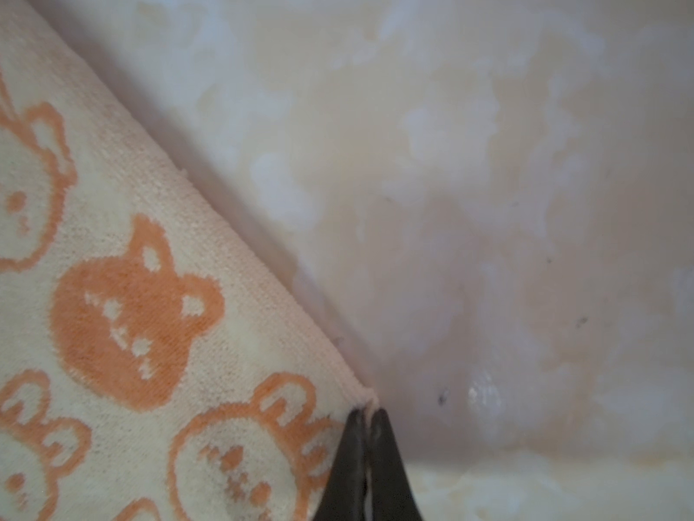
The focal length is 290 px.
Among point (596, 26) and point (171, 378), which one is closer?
point (596, 26)

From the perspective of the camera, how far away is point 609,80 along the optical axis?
77mm

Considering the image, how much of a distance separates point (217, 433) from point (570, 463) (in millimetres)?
119

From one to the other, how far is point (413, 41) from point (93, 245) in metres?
0.11

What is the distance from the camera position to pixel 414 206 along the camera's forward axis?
89mm

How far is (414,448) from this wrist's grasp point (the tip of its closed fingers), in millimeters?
21

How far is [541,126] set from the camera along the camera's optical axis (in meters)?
0.08

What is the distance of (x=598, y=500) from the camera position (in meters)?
0.09

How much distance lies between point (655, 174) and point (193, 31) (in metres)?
0.14

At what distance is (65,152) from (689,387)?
203 millimetres

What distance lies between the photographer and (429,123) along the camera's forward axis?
85 mm

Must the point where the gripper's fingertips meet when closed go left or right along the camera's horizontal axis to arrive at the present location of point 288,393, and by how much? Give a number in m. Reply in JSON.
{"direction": "left", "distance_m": 0.024}

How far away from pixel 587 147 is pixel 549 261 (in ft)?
0.11

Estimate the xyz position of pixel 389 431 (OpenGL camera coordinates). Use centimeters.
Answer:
(1.2, -4.6, -8.2)

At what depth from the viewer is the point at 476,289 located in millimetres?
89

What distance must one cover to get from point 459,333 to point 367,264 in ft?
0.12

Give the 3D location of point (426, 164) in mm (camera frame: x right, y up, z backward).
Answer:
(24, 27, -87)

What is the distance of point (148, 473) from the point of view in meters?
0.11

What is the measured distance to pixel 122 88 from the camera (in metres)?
0.10

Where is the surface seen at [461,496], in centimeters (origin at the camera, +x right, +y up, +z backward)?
(4.0, -7.7, -9.9)

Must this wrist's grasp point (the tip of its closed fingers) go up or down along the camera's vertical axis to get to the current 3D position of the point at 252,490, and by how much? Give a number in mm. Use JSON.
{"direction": "down", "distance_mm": 23}

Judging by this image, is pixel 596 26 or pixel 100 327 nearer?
pixel 596 26

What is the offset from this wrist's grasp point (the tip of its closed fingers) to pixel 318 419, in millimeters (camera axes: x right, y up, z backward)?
(-14, 1, -3)

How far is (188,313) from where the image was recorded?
0.10m
